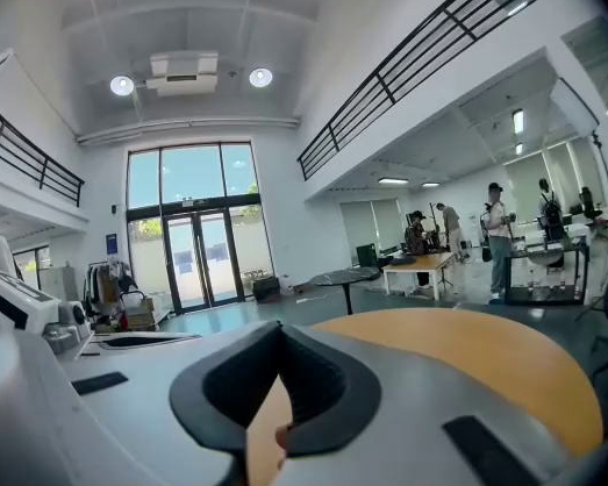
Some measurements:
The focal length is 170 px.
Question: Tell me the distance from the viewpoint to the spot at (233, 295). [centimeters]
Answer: Around 392.8 centimeters

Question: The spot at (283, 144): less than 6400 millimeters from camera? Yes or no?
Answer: Yes

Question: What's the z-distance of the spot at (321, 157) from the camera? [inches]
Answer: Around 152.1 inches

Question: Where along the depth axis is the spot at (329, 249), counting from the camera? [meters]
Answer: Around 4.845 meters

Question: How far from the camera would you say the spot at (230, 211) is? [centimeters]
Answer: Around 405.7 centimeters

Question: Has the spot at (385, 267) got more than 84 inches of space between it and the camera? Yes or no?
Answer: Yes

